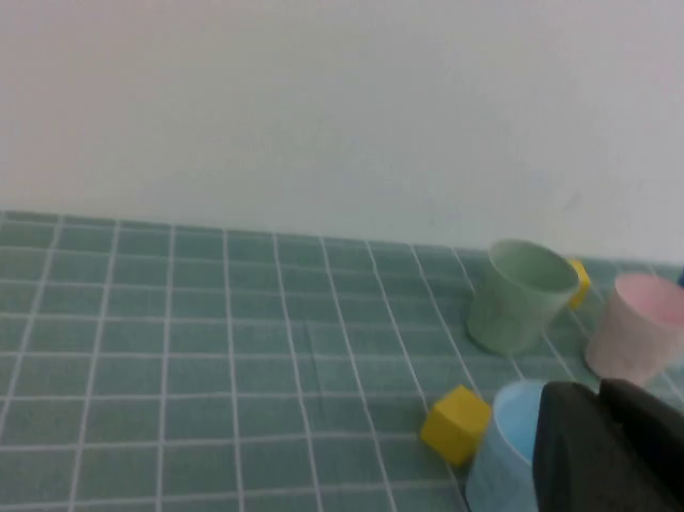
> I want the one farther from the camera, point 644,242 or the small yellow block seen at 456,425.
Point 644,242
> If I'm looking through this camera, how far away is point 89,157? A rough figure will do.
0.59 m
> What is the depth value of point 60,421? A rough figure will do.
0.42 m
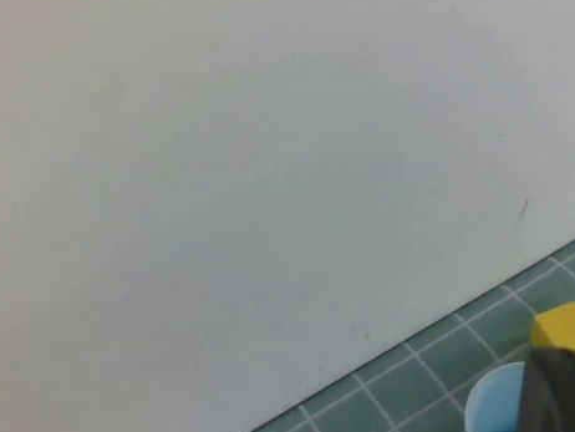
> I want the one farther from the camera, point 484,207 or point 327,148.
Point 484,207
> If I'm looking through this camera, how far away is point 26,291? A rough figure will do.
0.40 m
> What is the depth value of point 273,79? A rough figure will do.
0.39 m
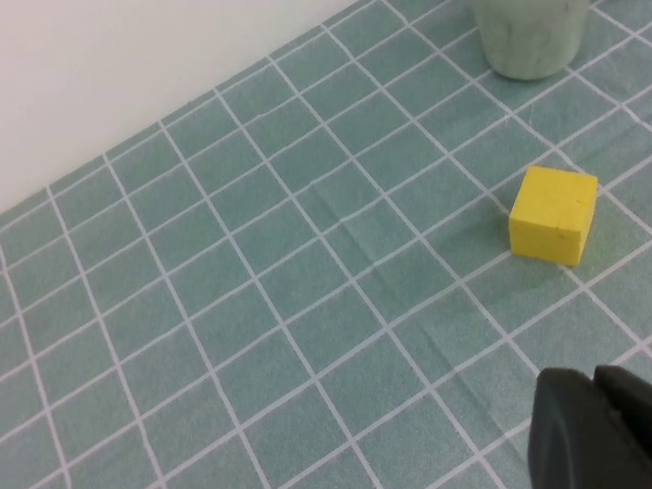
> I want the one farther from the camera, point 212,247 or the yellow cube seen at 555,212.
Point 212,247
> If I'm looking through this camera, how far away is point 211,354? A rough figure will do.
0.39 m
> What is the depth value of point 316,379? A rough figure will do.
0.37 m
